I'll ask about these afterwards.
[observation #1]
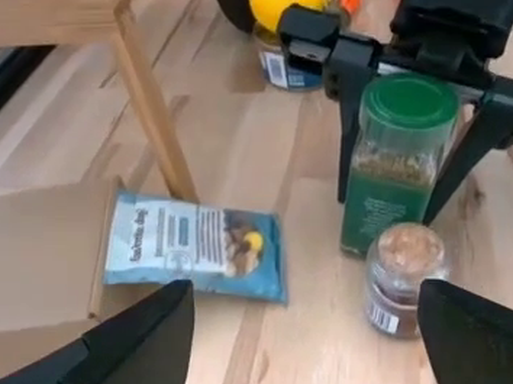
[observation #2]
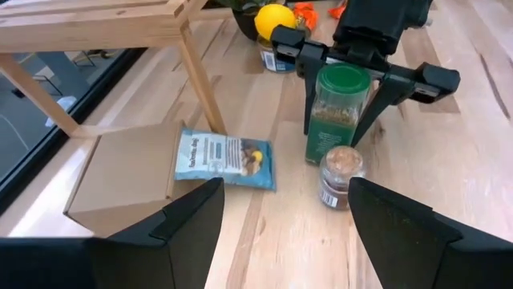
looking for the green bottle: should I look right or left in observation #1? Right
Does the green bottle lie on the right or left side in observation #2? Right
